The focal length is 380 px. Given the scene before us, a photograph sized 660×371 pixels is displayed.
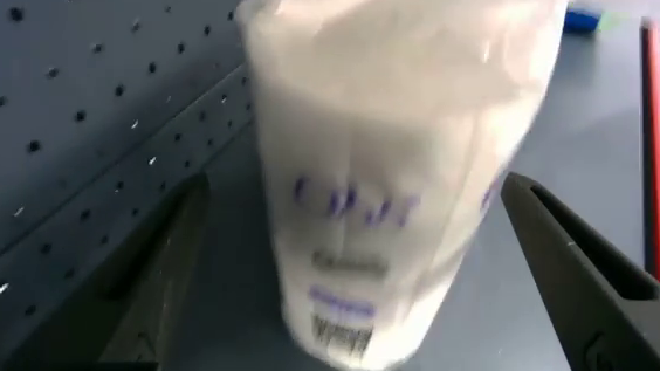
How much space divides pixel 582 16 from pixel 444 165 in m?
0.42

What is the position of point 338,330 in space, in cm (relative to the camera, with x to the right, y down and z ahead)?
(0.4, 5.5, 14.1)

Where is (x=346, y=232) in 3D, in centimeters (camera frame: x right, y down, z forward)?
(0.4, 1.2, 9.6)

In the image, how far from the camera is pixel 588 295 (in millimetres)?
83

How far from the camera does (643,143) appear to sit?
28.9 cm

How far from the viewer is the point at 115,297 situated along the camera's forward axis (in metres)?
0.08

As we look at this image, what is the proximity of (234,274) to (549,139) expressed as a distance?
0.26 m

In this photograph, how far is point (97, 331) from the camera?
0.223 feet

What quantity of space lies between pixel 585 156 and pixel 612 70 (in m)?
0.14

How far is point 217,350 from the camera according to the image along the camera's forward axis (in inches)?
8.11

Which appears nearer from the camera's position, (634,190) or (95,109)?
(95,109)

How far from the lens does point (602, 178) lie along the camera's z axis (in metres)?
0.27

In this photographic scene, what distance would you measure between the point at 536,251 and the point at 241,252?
0.19 meters

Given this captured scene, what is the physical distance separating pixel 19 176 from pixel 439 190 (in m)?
0.21

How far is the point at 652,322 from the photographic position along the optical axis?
7.1cm

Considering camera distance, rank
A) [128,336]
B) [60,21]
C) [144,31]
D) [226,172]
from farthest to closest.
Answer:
[226,172]
[144,31]
[60,21]
[128,336]

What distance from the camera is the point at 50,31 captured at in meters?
0.19

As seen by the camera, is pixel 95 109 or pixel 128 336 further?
pixel 95 109

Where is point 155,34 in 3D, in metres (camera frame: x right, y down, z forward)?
(-0.107, -0.093, 0.235)

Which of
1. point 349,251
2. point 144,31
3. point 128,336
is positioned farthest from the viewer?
point 144,31

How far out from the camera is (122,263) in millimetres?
84

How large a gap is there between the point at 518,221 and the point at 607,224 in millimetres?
175

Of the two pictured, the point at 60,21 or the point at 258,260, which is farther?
the point at 258,260
